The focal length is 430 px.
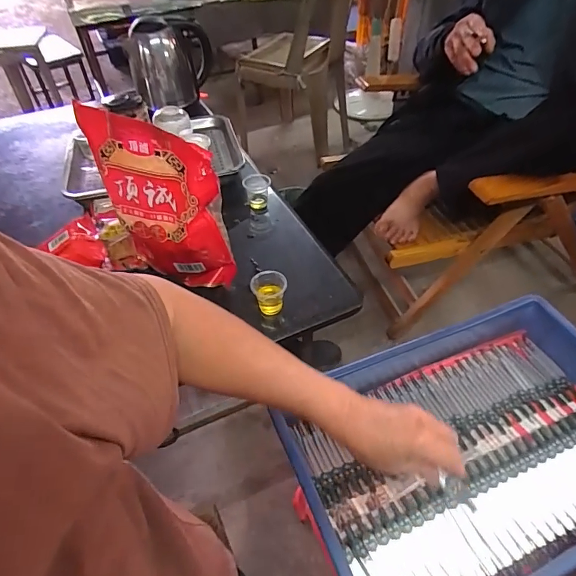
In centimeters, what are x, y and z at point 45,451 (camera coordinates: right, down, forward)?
(-9.7, 6.6, 17.2)

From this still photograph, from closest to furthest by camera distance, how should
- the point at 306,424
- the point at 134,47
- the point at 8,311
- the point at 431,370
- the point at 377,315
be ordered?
the point at 8,311 → the point at 306,424 → the point at 431,370 → the point at 134,47 → the point at 377,315

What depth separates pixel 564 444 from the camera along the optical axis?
51.8 centimetres

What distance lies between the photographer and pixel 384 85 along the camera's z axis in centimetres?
118.1

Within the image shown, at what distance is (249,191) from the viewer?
797mm

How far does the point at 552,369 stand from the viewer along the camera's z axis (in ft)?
1.97

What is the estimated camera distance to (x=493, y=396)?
1.898 ft

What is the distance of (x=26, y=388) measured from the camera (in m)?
0.18

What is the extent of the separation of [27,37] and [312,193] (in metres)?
1.56

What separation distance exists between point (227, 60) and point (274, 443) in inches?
72.76

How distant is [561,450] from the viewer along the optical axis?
513 mm

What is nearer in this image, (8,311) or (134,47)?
(8,311)

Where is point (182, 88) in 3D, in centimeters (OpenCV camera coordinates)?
(-26.6, -50.2, 108.1)

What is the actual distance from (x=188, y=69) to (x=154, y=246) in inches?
25.46

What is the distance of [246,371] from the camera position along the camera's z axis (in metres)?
0.37

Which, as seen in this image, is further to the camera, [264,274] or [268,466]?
[268,466]

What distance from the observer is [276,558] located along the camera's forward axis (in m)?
0.86

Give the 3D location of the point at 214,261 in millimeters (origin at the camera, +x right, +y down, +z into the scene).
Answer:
(-108, -39, 632)

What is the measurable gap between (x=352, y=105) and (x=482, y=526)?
6.442ft

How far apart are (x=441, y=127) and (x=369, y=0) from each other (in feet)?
4.04

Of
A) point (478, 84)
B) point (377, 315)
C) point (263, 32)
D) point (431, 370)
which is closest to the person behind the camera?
point (431, 370)

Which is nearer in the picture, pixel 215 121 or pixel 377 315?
pixel 215 121

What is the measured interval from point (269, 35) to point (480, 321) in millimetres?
1780
